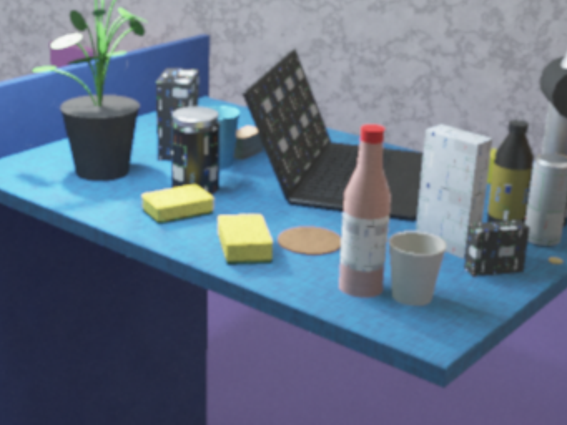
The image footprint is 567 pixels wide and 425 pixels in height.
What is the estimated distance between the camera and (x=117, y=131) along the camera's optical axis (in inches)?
65.58

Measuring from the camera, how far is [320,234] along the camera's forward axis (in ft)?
4.99

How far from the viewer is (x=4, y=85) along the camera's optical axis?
175.6cm

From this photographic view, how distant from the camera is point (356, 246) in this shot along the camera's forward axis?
1318 millimetres

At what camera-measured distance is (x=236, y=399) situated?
270.7cm

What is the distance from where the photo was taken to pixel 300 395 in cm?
273.8

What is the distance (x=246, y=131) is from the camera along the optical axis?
6.070 ft

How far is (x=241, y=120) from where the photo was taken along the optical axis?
81.10 inches

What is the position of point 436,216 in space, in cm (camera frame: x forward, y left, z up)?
(148.6, -22.6, -0.6)

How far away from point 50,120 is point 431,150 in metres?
0.78

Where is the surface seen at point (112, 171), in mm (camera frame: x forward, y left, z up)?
(1701, 299, 71)

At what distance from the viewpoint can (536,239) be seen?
1517 mm

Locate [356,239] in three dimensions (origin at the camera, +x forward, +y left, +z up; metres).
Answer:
(1.314, -0.096, -0.036)
